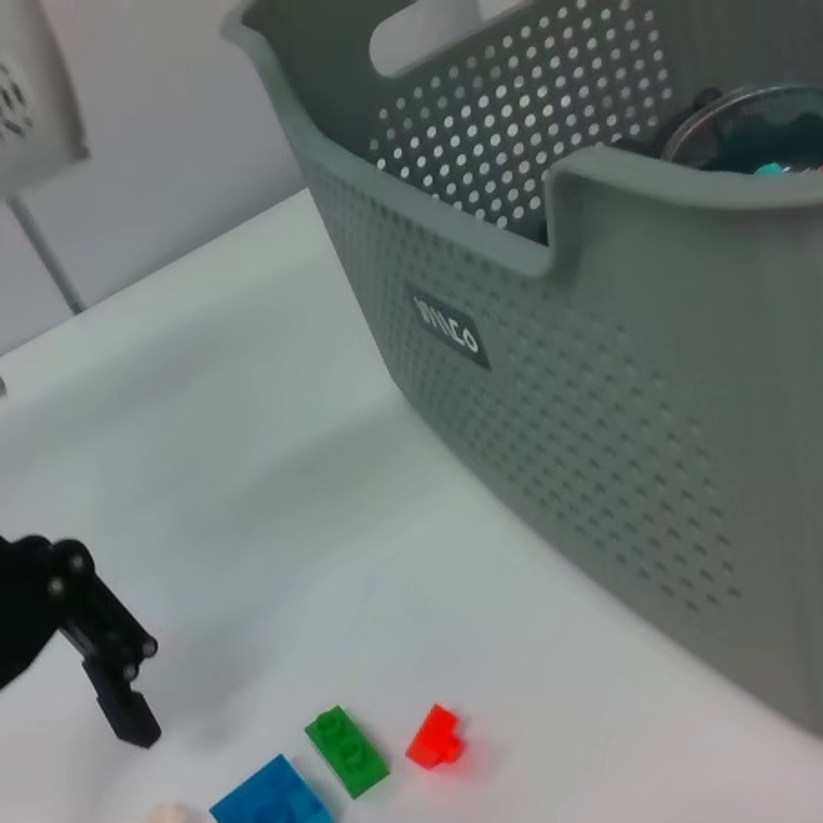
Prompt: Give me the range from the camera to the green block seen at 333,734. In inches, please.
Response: Around 15.2 in

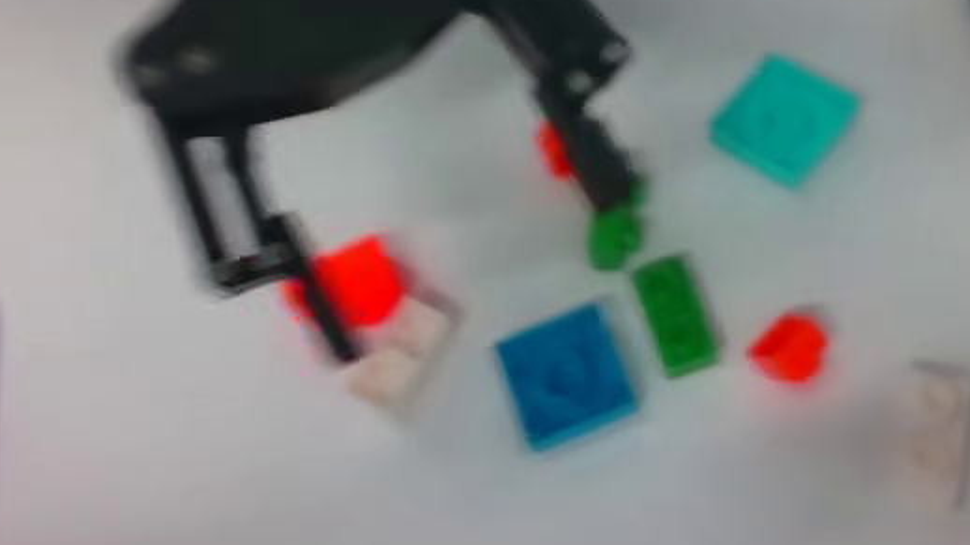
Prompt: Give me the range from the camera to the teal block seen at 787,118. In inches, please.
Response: Around 13.1 in

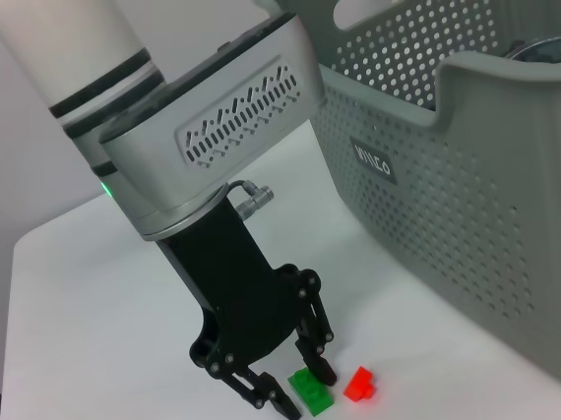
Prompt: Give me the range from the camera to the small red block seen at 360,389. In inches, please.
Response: Around 14.3 in

